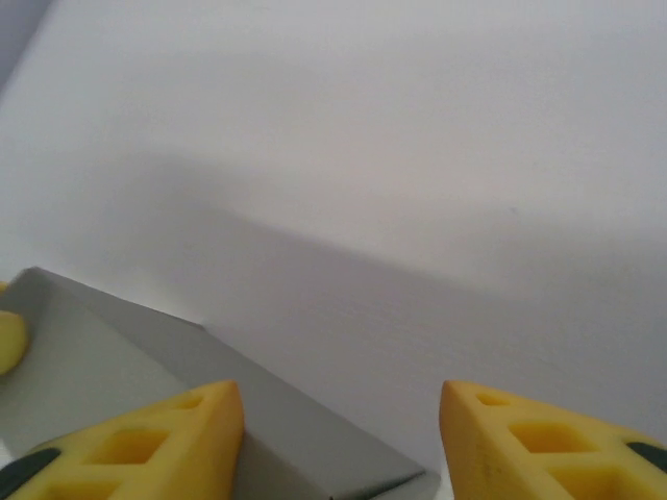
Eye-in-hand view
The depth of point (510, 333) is 6.5 inches.
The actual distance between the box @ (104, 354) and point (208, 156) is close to 6.6 inches.
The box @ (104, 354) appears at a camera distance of 5.5 inches.
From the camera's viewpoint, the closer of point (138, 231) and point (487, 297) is point (487, 297).
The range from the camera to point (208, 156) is 10.9 inches.
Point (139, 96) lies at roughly 13.2 inches from the camera.
